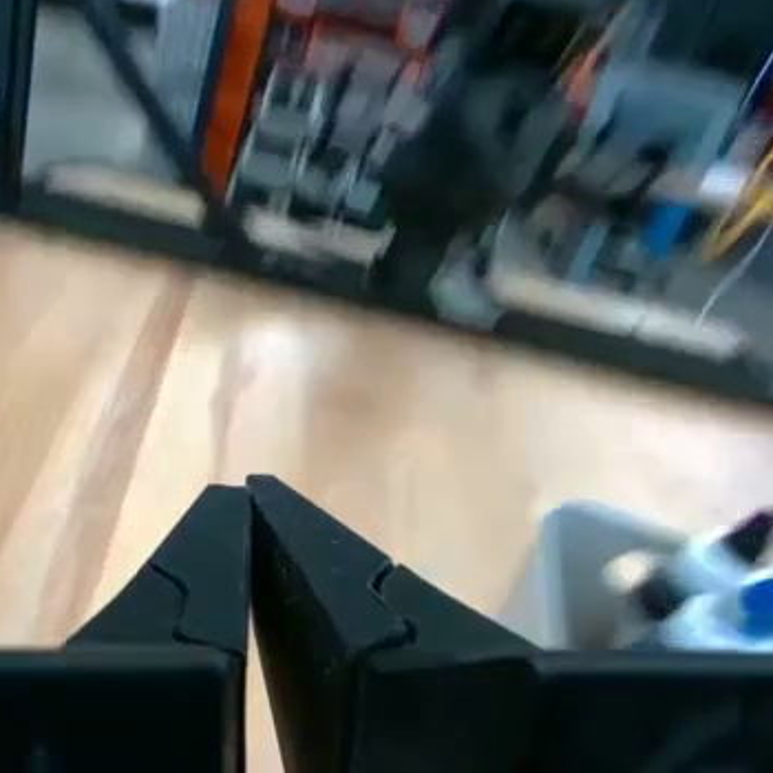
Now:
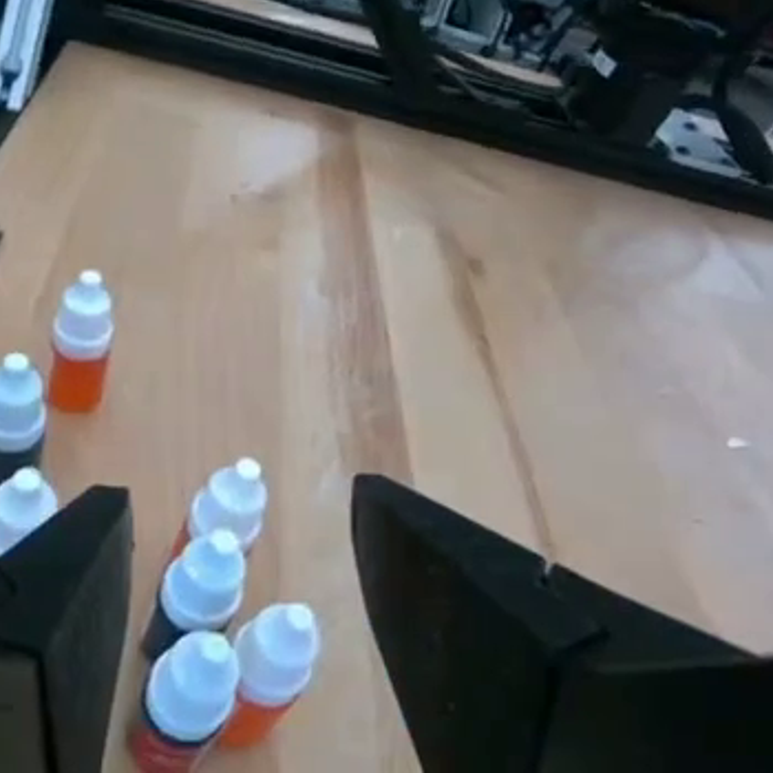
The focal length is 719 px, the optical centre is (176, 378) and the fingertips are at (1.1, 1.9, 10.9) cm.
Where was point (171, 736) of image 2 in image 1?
out of view
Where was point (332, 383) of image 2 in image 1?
[92, 442]
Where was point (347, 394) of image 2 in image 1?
[100, 449]
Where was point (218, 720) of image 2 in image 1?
out of view
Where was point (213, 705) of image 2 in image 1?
out of view
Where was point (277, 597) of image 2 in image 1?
out of view
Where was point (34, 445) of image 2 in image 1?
out of view
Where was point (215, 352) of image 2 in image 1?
[16, 419]
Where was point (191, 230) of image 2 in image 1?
[32, 345]
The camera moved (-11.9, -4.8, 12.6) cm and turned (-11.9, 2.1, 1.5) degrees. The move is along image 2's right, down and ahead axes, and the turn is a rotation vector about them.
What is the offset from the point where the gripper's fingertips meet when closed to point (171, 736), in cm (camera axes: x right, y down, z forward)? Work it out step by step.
Match in image 1: out of view, so can't triangulate
Estimated depth ≈ 14.6 cm
Right of the camera = (x − centre x) × depth / focal length = (171 − 176) × 14.6 / 719 = -0.1 cm
Down from the camera = (y − centre y) × depth / focal length = (736 − 378) × 14.6 / 719 = 7.3 cm
From the fingertips = (right, down, depth) − fingertips = (-0.1, 7.3, 14.6) − (1.1, 1.9, 10.9) = (-1.2, 5.4, 3.7) cm
Is that point where the fingertips would close? no
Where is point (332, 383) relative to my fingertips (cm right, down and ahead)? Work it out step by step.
Match in image 1: (92, 442)
Lens distortion: small
Without the rotation = (92, 442) rotated by (11.9, -2.1, -1.5) degrees = (65, 295)
Shift in x = 65 − 332 = -267 px
Pixels from centre = 65 − 176 = -111 px
Depth = (focal length × move right − pixels from centre × move ahead) / shift = (719 × (-11.9) − (-111) × 12.6) / (-267) = (-8556.1 − (-1398.6)) / (-267) = -7157.5 / (-267) = 26.8 cm
Right of the camera = (x − centre x) × depth / focal length = (332 − 176) × 26.8 / 719 = 5.8 cm
Down from the camera = (y − centre y) × depth / focal length = (383 − 378) × 26.8 / 719 = 0.2 cm
From the fingertips = (right, down, depth) − fingertips = (5.8, 0.2, 26.8) − (1.1, 1.9, 10.9) = (4.7, -1.7, 15.9) cm
Is that point where the fingertips would close? no
